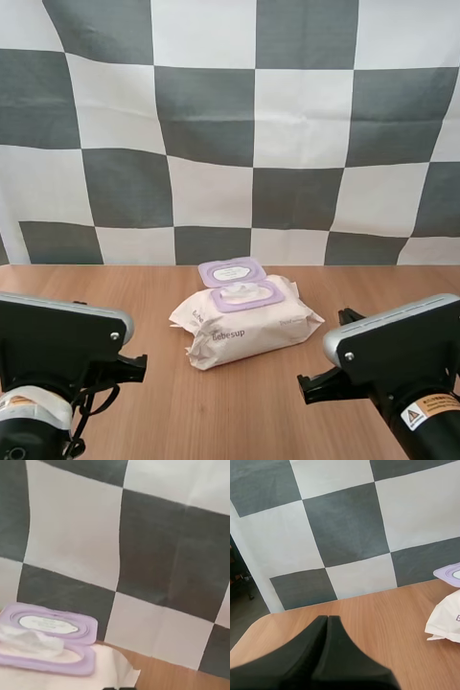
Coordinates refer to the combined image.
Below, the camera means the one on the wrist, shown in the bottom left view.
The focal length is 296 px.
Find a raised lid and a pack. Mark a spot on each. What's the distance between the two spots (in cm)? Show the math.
Raised lid: pixel (46, 623), depth ≈ 35.0 cm
Pack: pixel (14, 688), depth ≈ 23.9 cm
Gap in the image plane ≈ 5.4 cm
Depth gap = 35.0 - 23.9 = 11.1 cm
Total distance = √(gap in the image plane² + depth gap²) = √(5.4² + 11.1²) = 12.3 cm
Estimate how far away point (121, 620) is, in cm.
46.5
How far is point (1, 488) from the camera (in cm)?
42.6
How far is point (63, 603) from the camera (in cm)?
47.4
